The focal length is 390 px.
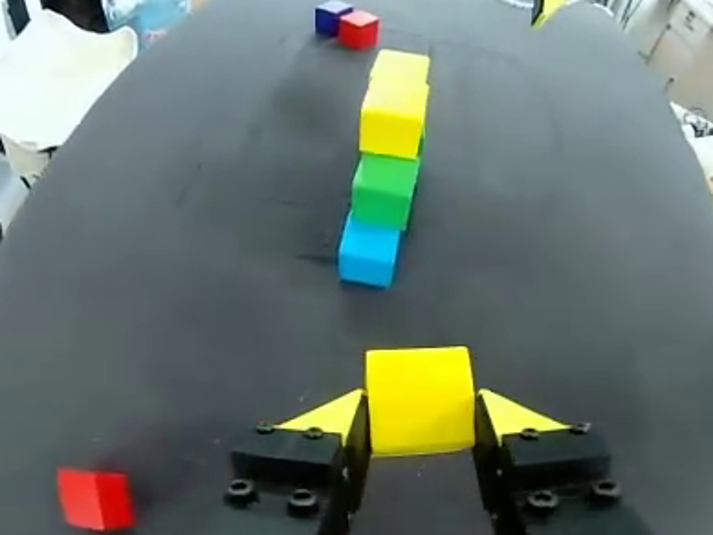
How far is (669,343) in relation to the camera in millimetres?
206

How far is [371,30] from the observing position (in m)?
0.346

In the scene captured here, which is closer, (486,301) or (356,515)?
(356,515)

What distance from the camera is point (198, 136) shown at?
29.1 cm

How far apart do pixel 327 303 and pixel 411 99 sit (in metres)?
0.121

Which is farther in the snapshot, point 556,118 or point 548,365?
point 556,118

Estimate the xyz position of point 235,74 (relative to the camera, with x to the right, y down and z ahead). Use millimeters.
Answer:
(-126, -187, 336)

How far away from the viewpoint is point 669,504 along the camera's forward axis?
0.149 meters

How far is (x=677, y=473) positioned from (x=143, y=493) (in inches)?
12.78

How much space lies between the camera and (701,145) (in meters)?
1.214

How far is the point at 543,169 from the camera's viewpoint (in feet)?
0.924

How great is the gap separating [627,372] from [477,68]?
0.324 metres

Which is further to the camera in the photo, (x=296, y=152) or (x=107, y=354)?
(x=296, y=152)

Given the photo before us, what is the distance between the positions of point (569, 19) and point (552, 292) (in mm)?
531

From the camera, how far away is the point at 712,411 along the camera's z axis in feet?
0.578

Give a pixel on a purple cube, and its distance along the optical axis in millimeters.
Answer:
(332,17), 353 millimeters

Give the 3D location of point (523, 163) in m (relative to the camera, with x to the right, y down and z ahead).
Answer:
(0.133, -0.084, 0.283)

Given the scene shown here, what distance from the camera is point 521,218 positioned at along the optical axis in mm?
256
